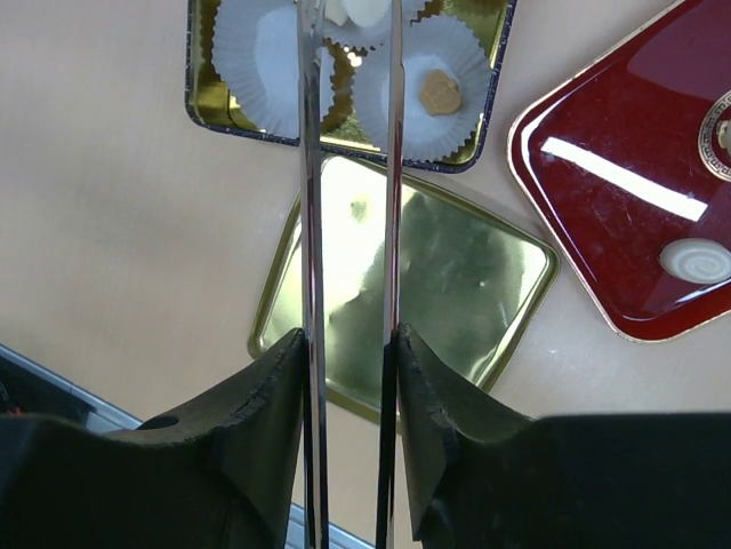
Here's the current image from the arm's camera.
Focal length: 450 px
[request] Which direction, right or left, do you sweep the cream swirl disc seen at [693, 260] to get it closer to the gripper, as the camera sees it?
A. left
B. right
[reply] A. left
[request] If the camera panned left, would the cream swirl disc's distance from the centre of the view grow?
A. yes
B. no
[reply] A. yes
[request] Turning the picture 90 degrees anticlockwise into portrait, which half would hold the red tray seen at [618, 157], the top or bottom?
A. top
B. bottom
[reply] A. top
